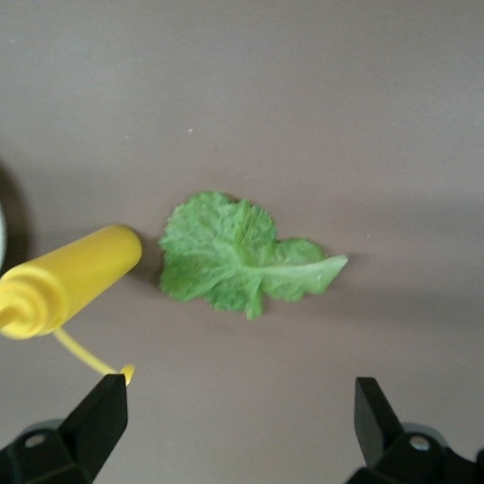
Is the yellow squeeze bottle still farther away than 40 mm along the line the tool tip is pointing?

Yes.

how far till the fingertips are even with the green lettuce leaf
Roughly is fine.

195 mm.

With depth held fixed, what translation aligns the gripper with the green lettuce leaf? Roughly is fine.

Left 28 mm, up 25 mm.

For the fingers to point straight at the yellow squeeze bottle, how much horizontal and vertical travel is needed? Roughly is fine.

Left 129 mm, up 21 mm.

